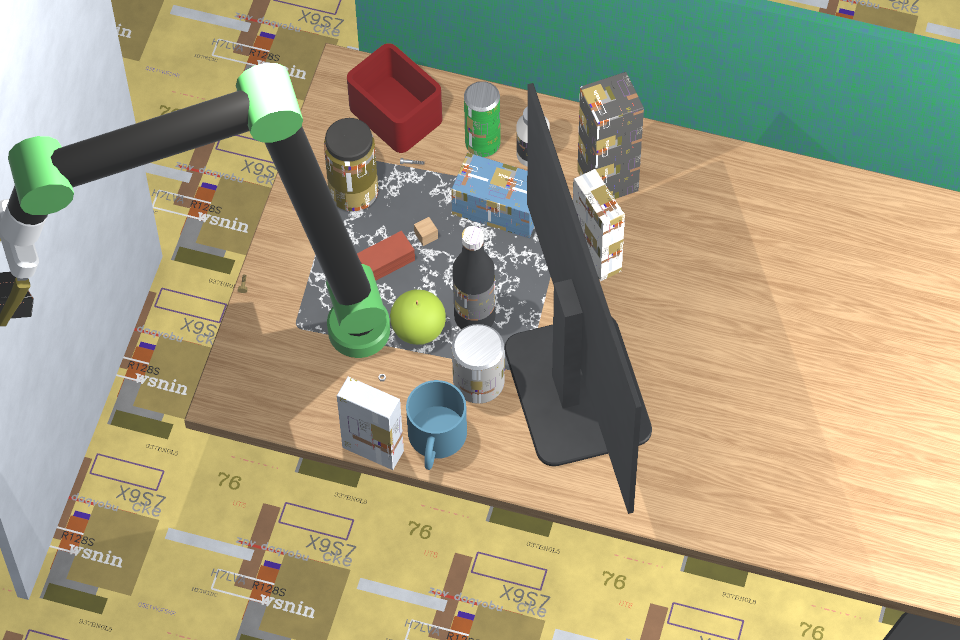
Prompt: Of the can near x=478, y=363 and the spot at x=218, y=88, which one is farther from the camera?
Response: spot at x=218, y=88

Prompt: In this picture, how far from the camera is the jar near x=351, y=164 (feet)? A rough figure will do. Number only.
Response: 15

Prompt: Distance of the mug near x=436, y=420 from camera < 26 feet?
Response: Yes

Prompt: The spot at x=377, y=51 — depth (feet)? A rough figure will do. Number only.
Response: 15

Prompt: Find out if the spot at x=568, y=349 is farther than 7 feet from the camera
Response: Yes

